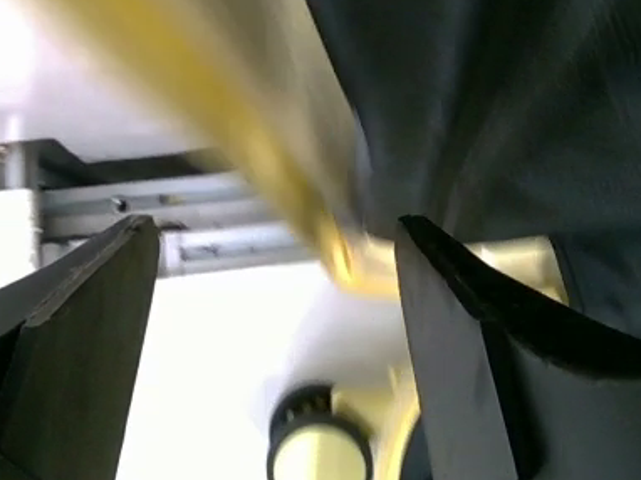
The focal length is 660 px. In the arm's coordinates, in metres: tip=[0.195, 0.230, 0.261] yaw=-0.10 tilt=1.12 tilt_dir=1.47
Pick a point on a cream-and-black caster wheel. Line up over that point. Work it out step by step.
Cream-and-black caster wheel: pixel (321, 452)
Going straight down, the gripper lands at: (284, 279)
Offset right in the image ~ 0.019 m
Offset up in the image ~ -0.092 m
Image right, in the arm's axes = (cos(yaw), sin(yaw)) = (cos(-0.10), sin(-0.10)) = (0.995, -0.100)
Image up, in the arm's axes = (-sin(yaw), cos(yaw)) = (0.100, 0.995)
Move = offset right * image right + offset up * image up = 0.019 * (0.995, -0.100) + (-0.092) * (0.100, 0.995) = (0.010, -0.093) m
New position = tip + move = (0.195, 0.230) + (0.010, -0.093) = (0.205, 0.137) m
Distance to move = sqrt(0.010**2 + (-0.093)**2) = 0.094 m
Lined up already (within 0.02 m)? 0.094 >= 0.02, so no
